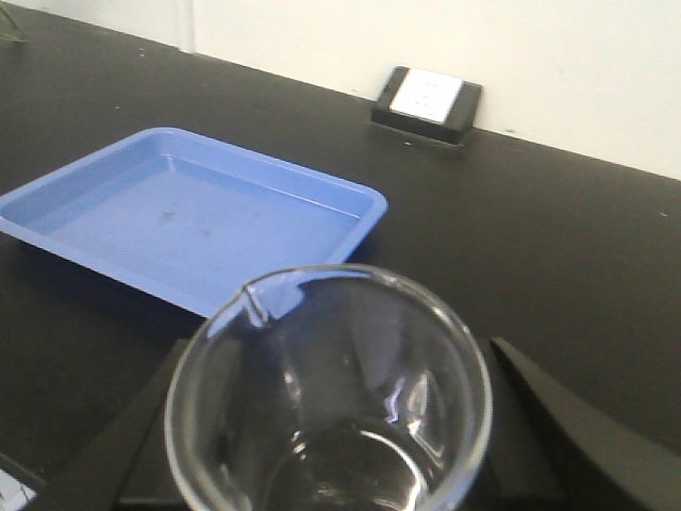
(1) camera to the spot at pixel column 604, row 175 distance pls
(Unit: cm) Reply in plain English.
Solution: The z-distance from the camera to the spot at pixel column 604, row 175 is 74.9 centimeters.
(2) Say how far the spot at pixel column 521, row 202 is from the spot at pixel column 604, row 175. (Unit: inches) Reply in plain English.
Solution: The vector from the spot at pixel column 521, row 202 to the spot at pixel column 604, row 175 has a length of 6.8 inches.
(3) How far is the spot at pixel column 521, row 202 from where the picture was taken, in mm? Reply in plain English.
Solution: In this image, the depth of the spot at pixel column 521, row 202 is roughly 666 millimeters.
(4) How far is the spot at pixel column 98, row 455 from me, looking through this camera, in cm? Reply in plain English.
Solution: Seen from the camera, the spot at pixel column 98, row 455 lies at a depth of 8.1 centimeters.
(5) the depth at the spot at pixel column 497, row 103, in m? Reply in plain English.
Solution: The spot at pixel column 497, row 103 lies at roughly 0.829 meters from the camera.
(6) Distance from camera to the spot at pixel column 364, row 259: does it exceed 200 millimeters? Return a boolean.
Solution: true
